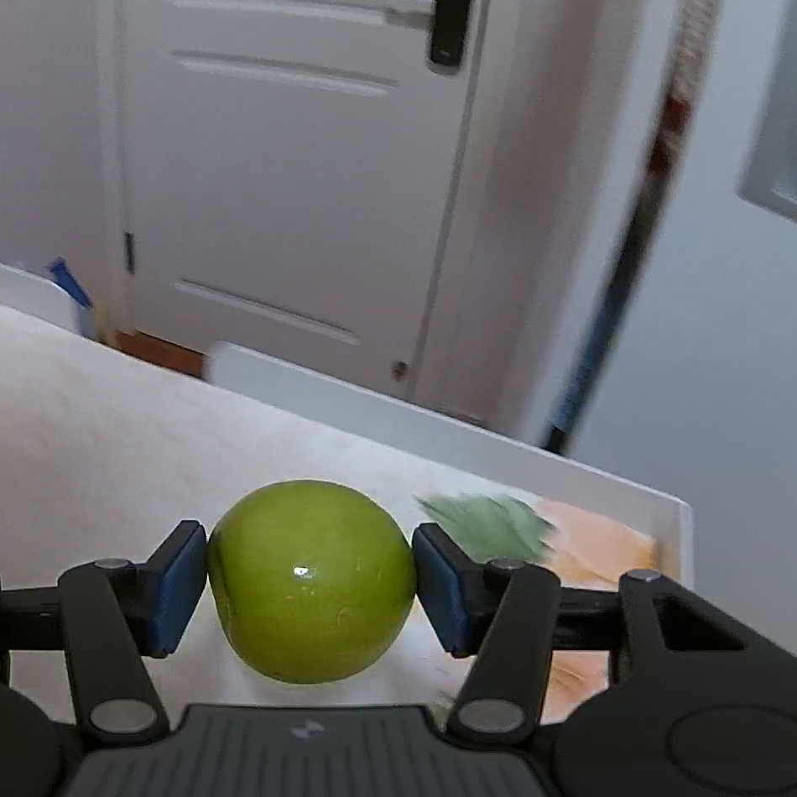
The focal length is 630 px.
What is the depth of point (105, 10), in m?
1.140
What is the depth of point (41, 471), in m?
0.308
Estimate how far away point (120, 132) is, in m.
1.326
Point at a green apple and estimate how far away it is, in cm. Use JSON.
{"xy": [312, 576], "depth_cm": 11.8}
